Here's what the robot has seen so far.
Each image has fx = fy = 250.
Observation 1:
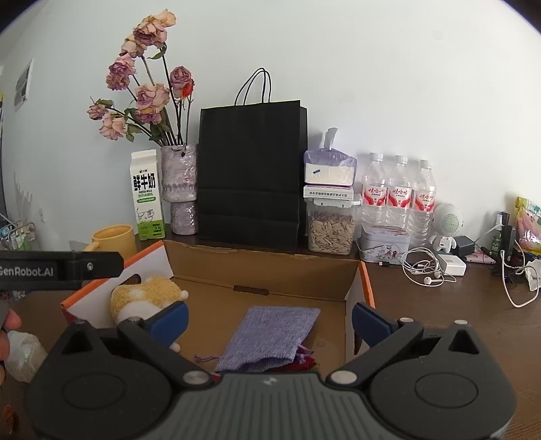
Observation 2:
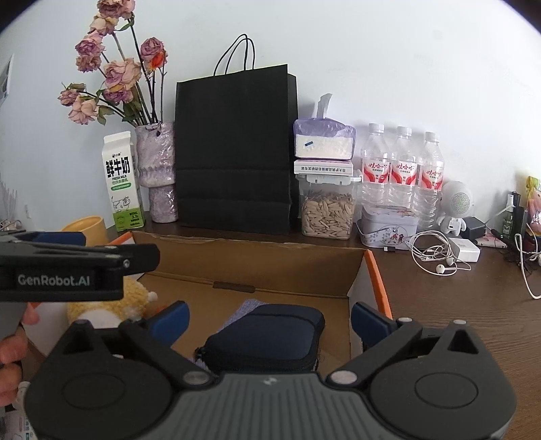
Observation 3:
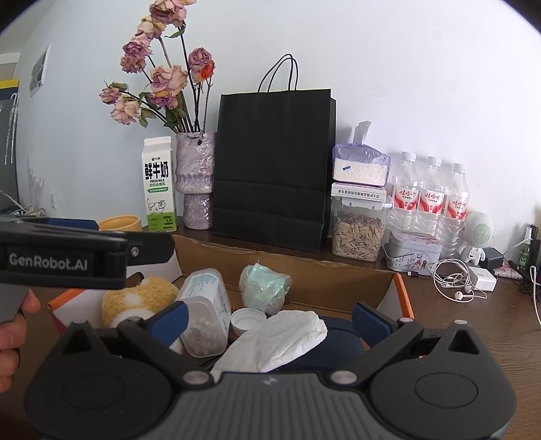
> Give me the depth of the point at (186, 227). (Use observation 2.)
About 21.4 inches.
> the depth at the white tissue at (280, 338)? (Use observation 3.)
About 6.5 inches.
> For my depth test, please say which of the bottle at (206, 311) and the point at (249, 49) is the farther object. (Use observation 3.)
The point at (249, 49).
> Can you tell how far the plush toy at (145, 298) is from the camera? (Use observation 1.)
About 10.7 inches.
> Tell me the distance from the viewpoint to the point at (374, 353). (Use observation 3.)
About 2.6 inches.
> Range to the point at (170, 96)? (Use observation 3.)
About 16.8 inches.
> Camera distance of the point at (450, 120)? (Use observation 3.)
About 16.1 inches.
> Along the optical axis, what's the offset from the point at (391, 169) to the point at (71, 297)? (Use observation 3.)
About -11.6 inches.
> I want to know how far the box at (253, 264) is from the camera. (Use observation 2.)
About 12.1 inches.
